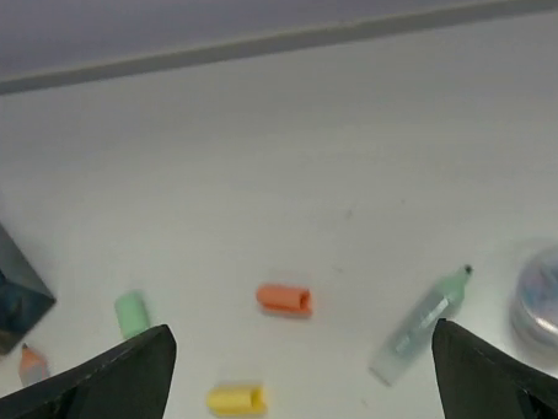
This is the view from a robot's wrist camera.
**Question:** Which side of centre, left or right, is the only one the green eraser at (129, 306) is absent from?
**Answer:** right

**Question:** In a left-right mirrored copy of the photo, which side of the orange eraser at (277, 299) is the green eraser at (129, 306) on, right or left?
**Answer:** right

